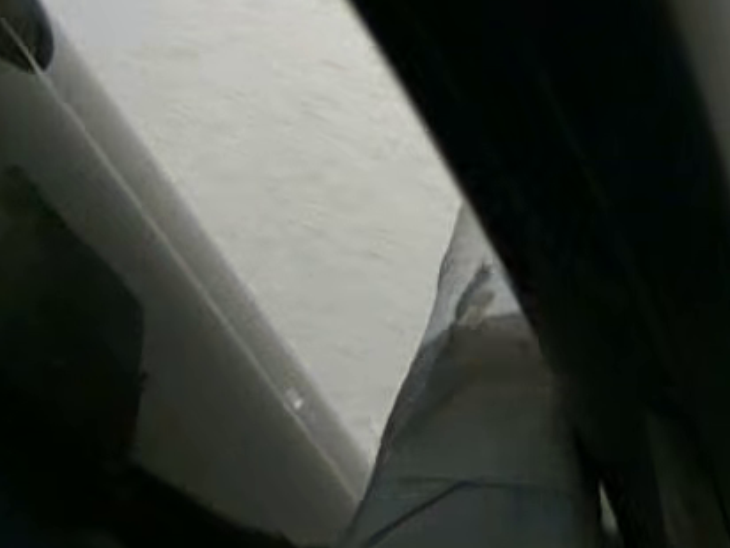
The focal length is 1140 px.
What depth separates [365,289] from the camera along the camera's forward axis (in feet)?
1.237

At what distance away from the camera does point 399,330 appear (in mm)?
363

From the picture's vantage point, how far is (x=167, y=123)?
17.72 inches

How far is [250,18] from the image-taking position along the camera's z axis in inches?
18.44

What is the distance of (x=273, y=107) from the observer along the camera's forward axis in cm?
43.7

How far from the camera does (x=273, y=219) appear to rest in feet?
1.334

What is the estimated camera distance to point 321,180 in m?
0.410
